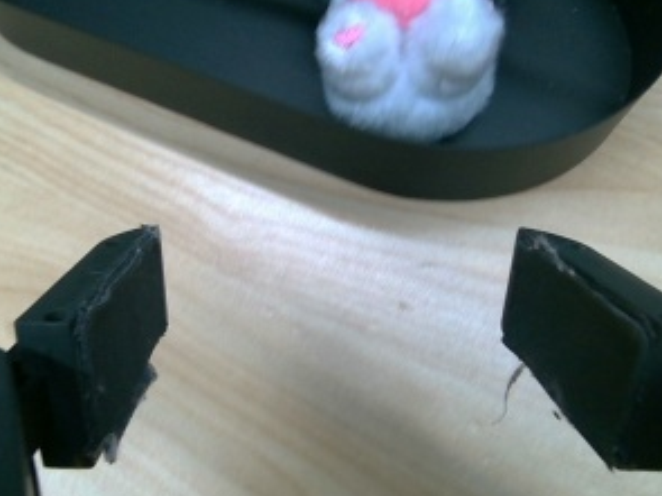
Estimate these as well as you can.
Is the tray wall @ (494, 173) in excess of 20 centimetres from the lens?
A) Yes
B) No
B
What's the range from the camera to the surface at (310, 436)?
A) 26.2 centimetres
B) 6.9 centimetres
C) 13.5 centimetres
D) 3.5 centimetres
C
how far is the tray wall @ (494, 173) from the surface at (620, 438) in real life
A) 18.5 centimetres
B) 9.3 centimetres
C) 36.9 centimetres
B
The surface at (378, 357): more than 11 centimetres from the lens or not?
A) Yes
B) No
A
